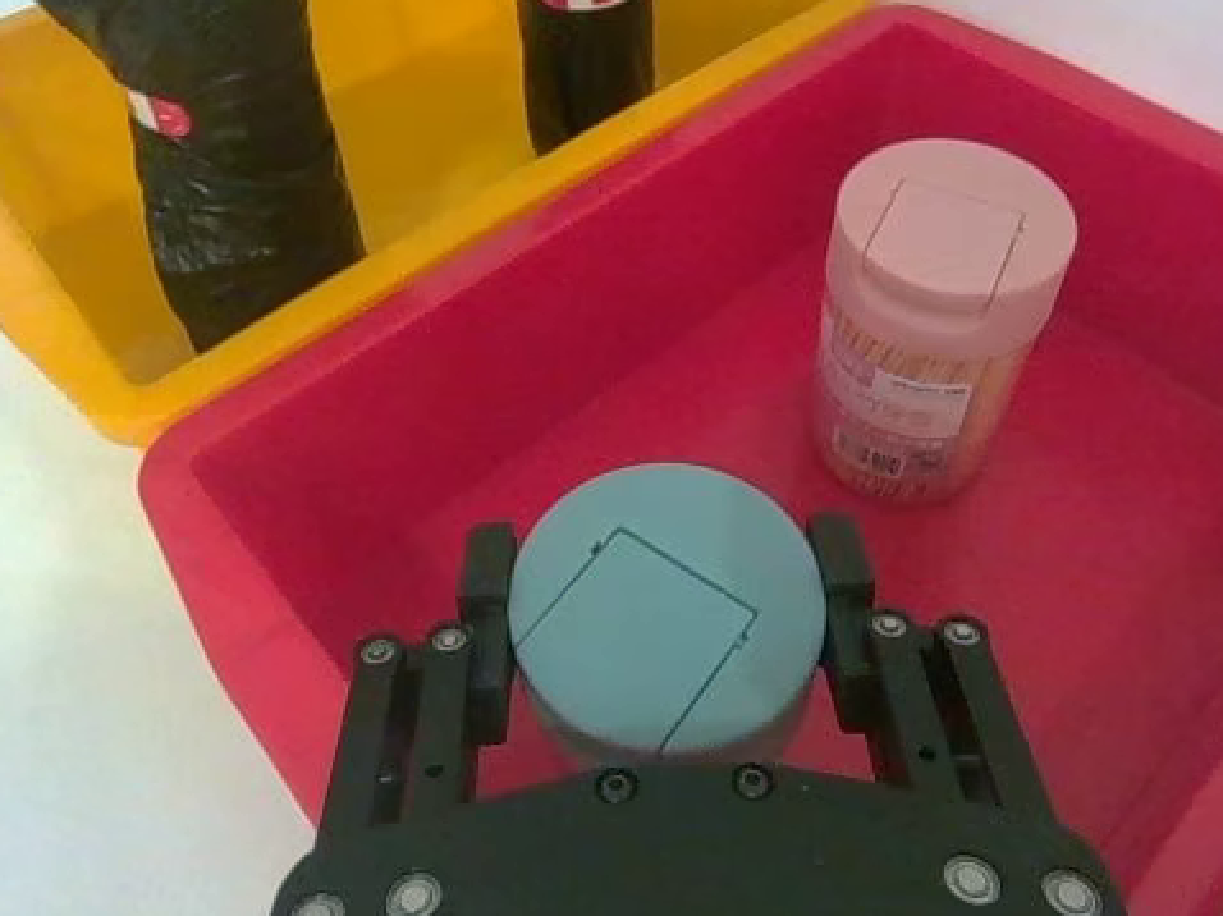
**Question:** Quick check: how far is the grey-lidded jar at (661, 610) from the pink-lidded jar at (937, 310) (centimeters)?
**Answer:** 9.1

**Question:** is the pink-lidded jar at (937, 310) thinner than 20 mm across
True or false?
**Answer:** false

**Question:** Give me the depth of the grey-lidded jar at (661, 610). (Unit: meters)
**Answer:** 0.144

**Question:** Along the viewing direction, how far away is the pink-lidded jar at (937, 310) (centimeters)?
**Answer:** 20.0

